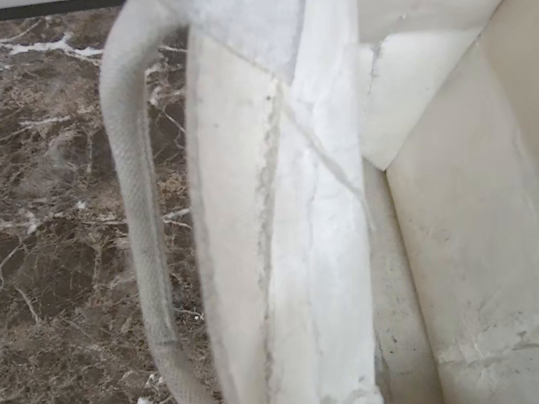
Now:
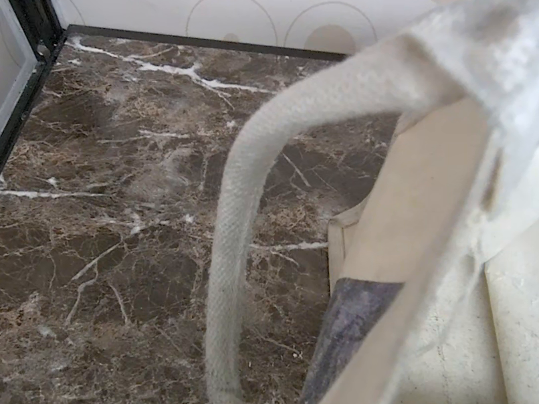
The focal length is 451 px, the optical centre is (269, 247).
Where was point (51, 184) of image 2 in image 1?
out of view
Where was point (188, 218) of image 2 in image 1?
[80, 205]
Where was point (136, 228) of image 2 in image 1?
[32, 227]
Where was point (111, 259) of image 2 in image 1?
[13, 263]
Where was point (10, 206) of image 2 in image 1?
out of view
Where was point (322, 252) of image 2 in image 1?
hidden
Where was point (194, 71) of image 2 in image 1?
[65, 43]
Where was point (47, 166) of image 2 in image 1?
out of view
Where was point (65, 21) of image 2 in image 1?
out of view
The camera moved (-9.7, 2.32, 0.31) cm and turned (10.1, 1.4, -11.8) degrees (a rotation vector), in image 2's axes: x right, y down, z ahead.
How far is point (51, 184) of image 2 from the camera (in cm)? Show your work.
Same point in image 1: out of view, so can't triangulate
Estimated depth ≈ 38.8 cm
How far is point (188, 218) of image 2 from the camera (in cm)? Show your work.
Same point in image 1: (80, 205)
Lens distortion: small
With the camera's turn undone = (80, 205) rotated by (-10.1, -1.4, 11.8) degrees = (73, 245)
Shift in x = 73 - 188 = -115 px
Pixels from centre = 73 - 269 = -196 px
Depth = (focal length × move right - pixels from centre × move ahead) / shift = (451 × (-9.7) - (-196) × 0.31) / (-115) = (-4374.7 - (-60.76)) / (-115) = -4313.94 / (-115) = 37.5 cm
